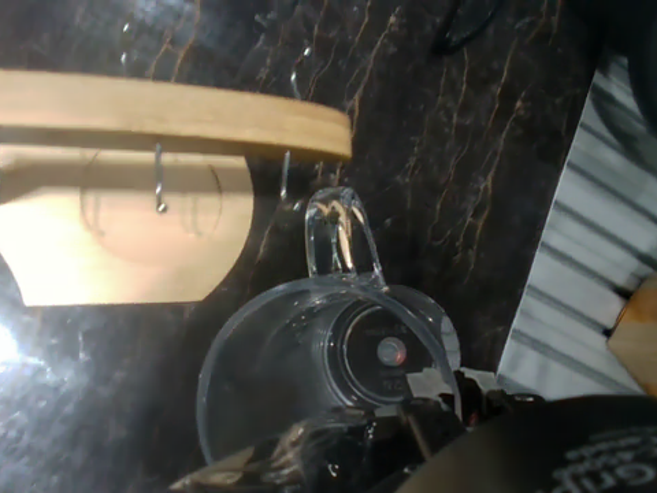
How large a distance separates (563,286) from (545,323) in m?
0.04

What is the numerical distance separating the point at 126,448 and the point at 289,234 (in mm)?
196

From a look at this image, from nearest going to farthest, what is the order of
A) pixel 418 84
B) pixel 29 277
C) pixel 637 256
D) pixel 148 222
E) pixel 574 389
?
pixel 29 277 → pixel 148 222 → pixel 418 84 → pixel 574 389 → pixel 637 256

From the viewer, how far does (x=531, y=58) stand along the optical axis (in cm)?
60.8

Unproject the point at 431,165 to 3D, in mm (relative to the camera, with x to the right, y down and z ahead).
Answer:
(92, -73, 552)

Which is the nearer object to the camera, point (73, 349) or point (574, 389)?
point (73, 349)

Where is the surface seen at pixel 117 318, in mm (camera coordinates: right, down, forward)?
(-151, 51, 446)

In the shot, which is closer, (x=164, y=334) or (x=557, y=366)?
(x=164, y=334)

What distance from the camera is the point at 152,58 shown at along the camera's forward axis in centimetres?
47.2

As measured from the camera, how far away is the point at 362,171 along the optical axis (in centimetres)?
52.6

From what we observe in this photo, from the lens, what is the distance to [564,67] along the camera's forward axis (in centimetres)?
62.4

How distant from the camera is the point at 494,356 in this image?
0.56m

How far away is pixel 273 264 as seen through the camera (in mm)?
491

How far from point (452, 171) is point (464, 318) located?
132mm

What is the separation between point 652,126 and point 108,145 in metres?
0.50

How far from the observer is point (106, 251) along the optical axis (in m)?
0.44

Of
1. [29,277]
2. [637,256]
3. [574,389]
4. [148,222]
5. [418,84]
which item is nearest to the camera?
[29,277]

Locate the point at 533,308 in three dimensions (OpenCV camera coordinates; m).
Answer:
(0.193, 0.059, 0.582)

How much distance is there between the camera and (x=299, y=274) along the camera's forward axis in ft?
1.64

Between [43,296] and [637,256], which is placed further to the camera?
[637,256]

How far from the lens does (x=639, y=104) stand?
0.56 meters

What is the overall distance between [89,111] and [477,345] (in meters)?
0.41

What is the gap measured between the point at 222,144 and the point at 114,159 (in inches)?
8.30
